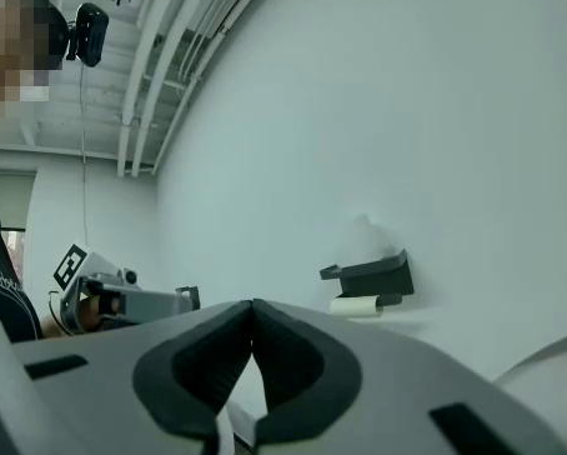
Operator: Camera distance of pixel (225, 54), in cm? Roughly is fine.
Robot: About 90 centimetres.
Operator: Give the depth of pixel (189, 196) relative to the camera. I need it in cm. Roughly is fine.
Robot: About 121 centimetres.
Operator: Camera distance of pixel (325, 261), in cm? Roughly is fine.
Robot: About 51 centimetres.
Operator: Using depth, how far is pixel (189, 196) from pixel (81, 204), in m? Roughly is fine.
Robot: About 1.62 metres.
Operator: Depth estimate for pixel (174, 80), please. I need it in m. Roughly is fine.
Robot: About 1.06 metres.
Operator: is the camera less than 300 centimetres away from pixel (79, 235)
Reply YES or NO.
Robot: YES.
